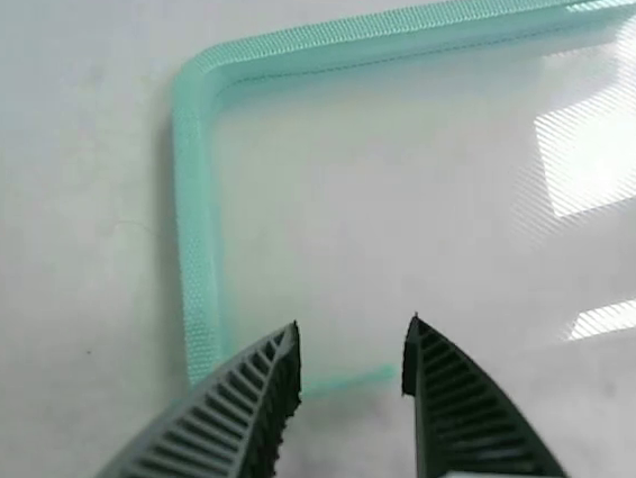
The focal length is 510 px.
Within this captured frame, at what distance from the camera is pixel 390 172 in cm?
18.3

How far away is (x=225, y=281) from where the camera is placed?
174 millimetres

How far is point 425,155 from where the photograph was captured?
0.606 ft

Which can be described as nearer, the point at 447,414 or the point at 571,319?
the point at 447,414

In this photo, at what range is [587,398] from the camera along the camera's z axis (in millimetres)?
165

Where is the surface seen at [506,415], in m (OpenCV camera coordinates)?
(0.035, 0.033, 0.094)

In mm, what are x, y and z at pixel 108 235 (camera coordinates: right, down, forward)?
(-73, -1, 178)

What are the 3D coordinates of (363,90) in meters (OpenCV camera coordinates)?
(0.017, -0.056, 0.190)

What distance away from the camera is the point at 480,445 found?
8.8cm

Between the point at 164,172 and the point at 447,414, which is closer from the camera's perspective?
the point at 447,414

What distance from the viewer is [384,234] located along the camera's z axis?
0.179 m

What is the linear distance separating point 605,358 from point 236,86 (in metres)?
0.161

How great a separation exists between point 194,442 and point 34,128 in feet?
0.491

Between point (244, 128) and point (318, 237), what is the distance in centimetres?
4.9

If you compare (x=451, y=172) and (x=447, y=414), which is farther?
(x=451, y=172)

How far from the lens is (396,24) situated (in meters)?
0.182

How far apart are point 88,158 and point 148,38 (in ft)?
0.168

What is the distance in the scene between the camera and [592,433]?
0.163 meters

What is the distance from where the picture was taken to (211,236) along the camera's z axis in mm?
176

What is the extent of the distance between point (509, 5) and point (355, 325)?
0.128 m

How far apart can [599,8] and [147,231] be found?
0.609 feet
